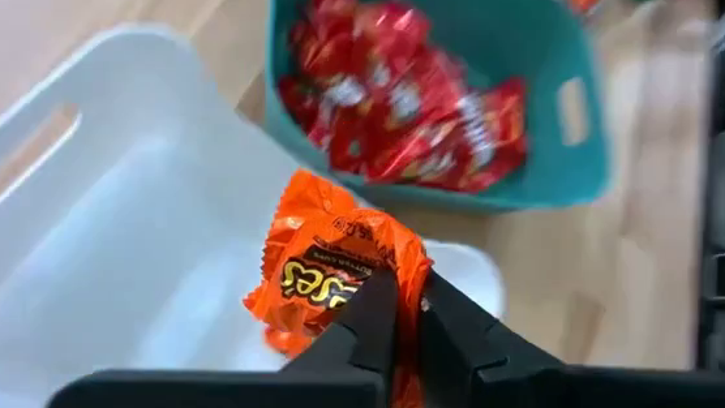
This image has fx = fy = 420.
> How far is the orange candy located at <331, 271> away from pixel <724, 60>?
62.7 centimeters
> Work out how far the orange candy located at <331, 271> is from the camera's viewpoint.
11.3 centimeters
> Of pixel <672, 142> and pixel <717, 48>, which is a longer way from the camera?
pixel <717, 48>
